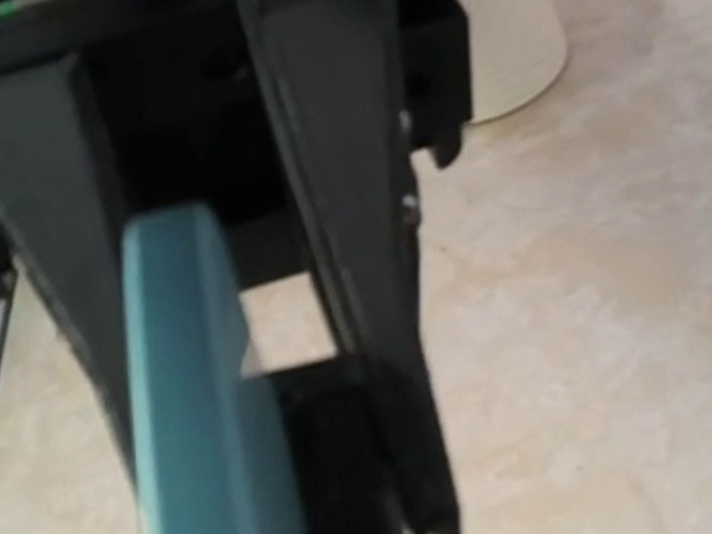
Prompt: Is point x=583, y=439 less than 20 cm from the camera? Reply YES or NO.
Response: NO

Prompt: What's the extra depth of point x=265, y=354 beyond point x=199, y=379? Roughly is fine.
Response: 41 cm

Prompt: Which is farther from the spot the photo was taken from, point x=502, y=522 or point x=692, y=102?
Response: Point x=692, y=102

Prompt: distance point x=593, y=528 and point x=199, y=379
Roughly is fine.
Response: 31 cm

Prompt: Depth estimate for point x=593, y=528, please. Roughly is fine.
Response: 36 cm

